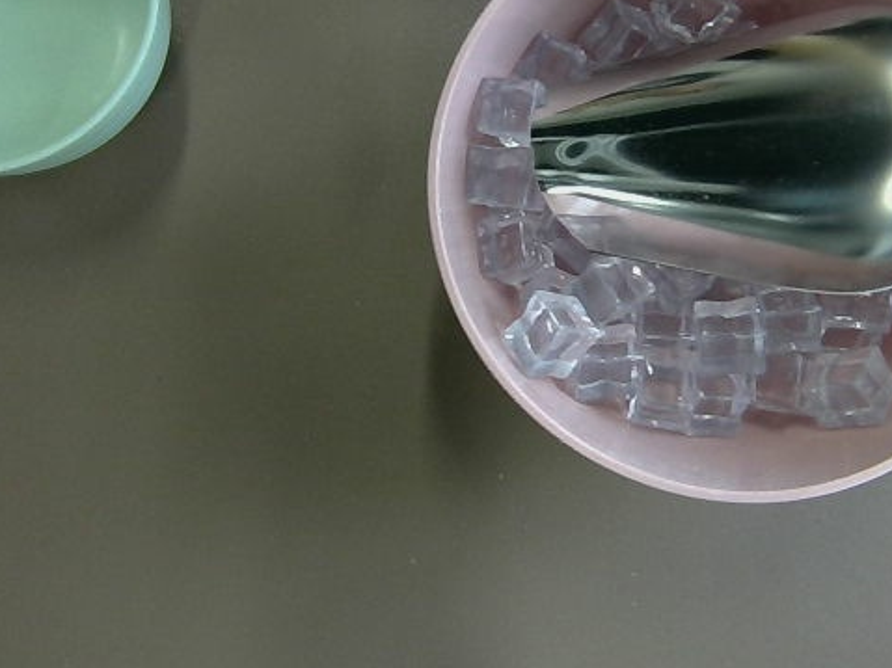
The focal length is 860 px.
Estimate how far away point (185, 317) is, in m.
0.361
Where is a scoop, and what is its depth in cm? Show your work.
Location: (831, 157)
Opposite edges: (802, 34), (866, 289)
Apparent size = √((866 - 802)² + (289 - 34)²) = 263 px
Actual size ≈ 8.4 cm
Depth = focal length × actual size / apparent size = 860 × 8.4 / 263 = 27.5 cm
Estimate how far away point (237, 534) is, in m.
0.351
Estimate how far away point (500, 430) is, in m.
0.358
